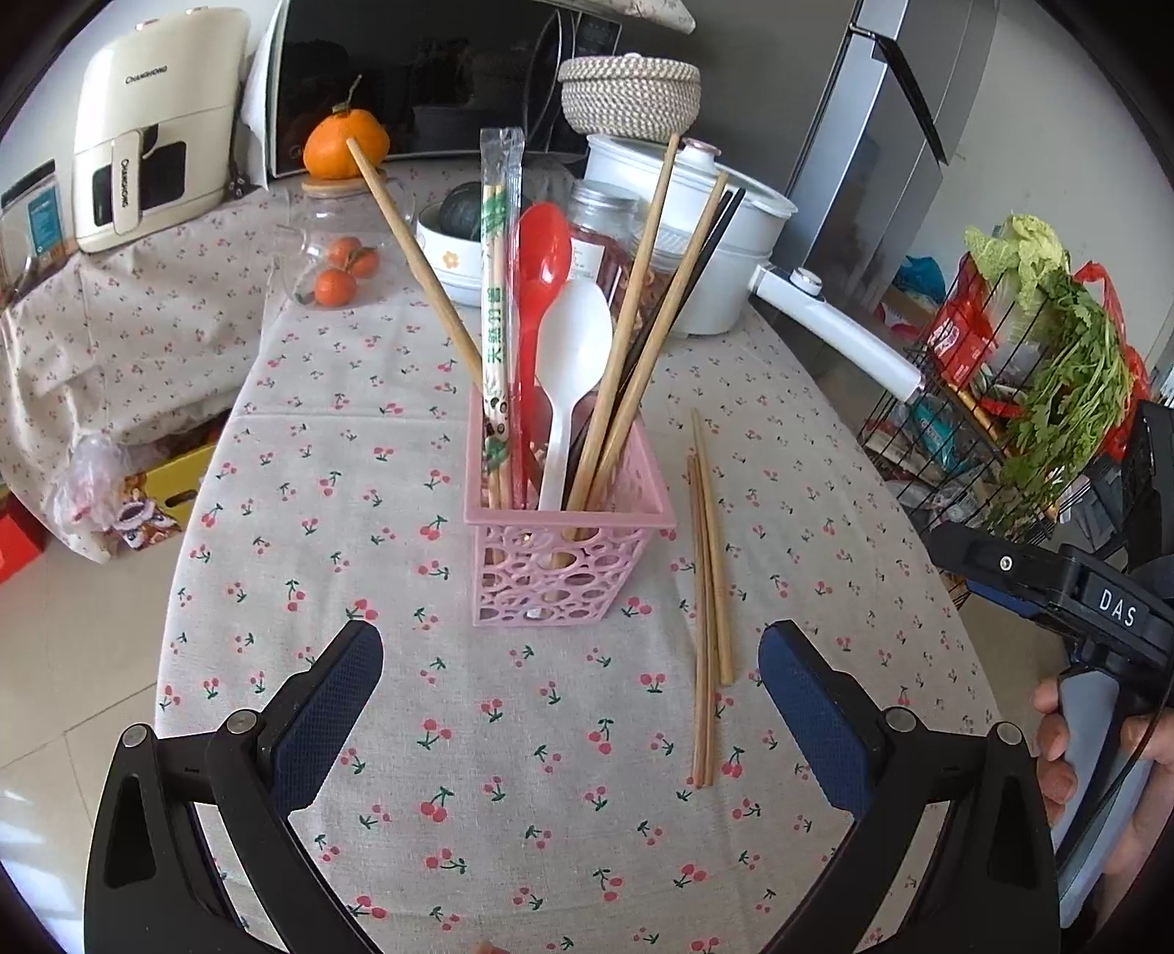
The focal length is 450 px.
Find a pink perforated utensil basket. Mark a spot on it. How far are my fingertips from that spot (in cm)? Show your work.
Where the fingertips would meet: at (573, 612), depth ≈ 13.1 cm
Pink perforated utensil basket: at (523, 584), depth ≈ 19.6 cm
Forward = object depth − fingertip depth = 19.6 − 13.1 = 6.5 cm
Right of the fingertips ≈ -2.2 cm
Down from the fingertips ≈ 0.5 cm
Total distance = √(forward² + right² + down²) = √(6.5² + (-2.2)² + 0.5²) = 6.9 cm
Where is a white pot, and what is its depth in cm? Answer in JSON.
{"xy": [739, 269], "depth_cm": 38.8}
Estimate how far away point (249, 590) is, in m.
0.200
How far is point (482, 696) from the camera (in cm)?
20.2
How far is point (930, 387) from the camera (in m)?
0.417
